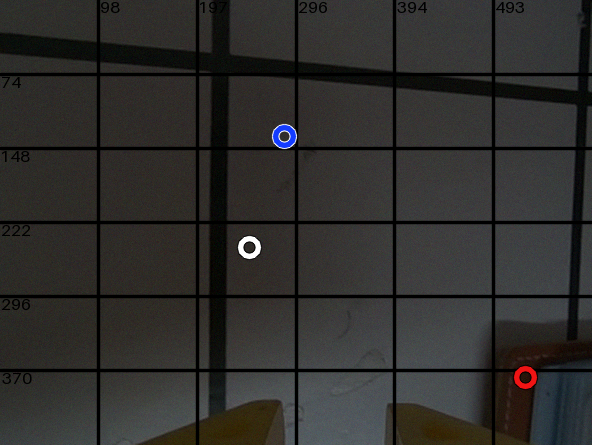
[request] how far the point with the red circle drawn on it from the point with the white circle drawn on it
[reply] about 7.9 cm
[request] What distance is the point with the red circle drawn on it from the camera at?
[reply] about 14.3 cm
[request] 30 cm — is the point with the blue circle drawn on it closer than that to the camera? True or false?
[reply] true
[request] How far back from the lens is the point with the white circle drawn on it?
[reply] about 12.7 cm
